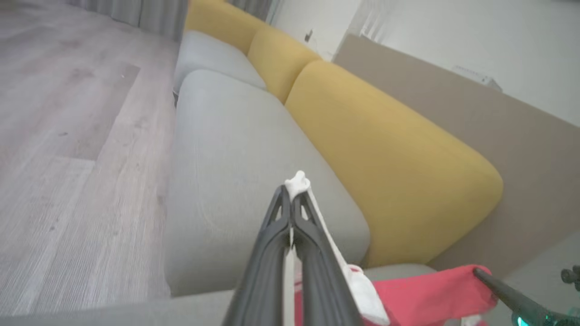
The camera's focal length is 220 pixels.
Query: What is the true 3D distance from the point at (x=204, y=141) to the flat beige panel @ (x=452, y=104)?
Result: 0.99 metres
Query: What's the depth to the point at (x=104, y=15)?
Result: 2.39 metres
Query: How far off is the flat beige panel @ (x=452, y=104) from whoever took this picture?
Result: 0.91 metres
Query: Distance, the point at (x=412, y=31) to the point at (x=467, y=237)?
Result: 1.25 metres
